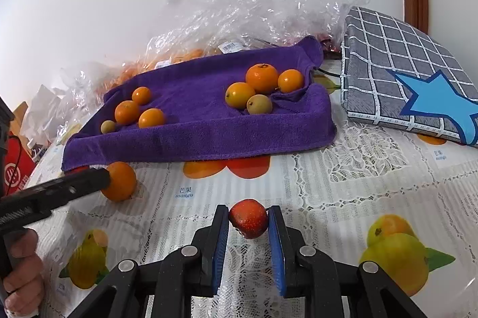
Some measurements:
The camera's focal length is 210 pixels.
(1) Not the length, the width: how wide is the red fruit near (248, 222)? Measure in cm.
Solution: 2.3 cm
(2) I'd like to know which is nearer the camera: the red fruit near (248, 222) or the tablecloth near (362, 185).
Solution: the red fruit
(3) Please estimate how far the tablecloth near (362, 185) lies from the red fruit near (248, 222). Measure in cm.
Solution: 9.6 cm
